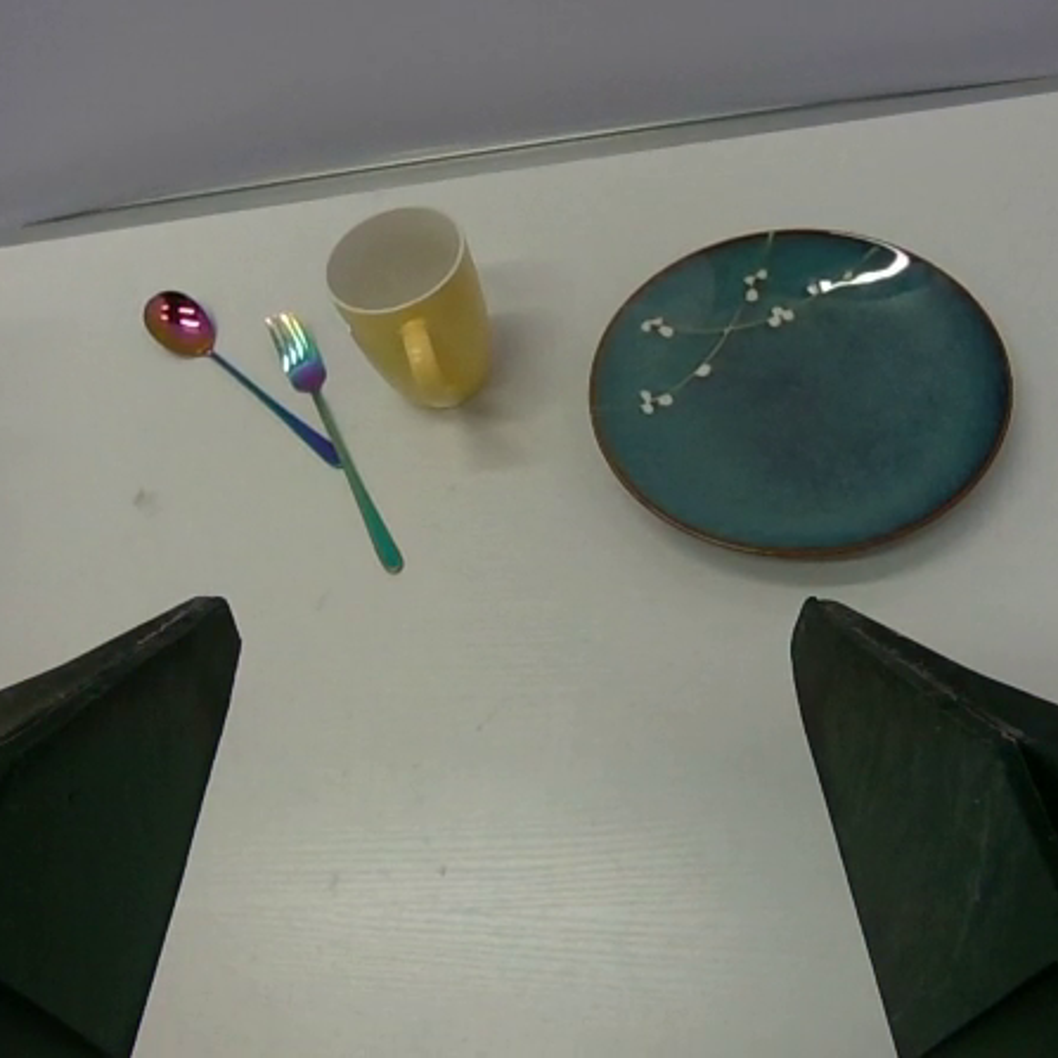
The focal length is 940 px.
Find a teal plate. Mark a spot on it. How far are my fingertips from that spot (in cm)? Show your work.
Where the fingertips would meet: at (508, 617), depth: about 14.9 cm
Teal plate: at (801, 391), depth: about 50.7 cm
Ahead = object depth - fingertip depth = 50.7 - 14.9 = 35.8 cm
Right of the fingertips: about 16.0 cm
Down from the fingertips: about -7.2 cm
Distance = sqrt(ahead^2 + right^2 + down^2) = sqrt(35.8^2 + 16.0^2 + (-7.2)^2) = 39.9 cm
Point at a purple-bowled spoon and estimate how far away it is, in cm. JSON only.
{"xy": [185, 320], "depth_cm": 63.4}
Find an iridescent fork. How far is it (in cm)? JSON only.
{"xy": [332, 439], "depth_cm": 57.3}
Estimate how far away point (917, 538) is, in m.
0.46
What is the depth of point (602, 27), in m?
0.62
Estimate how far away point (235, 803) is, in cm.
46.3
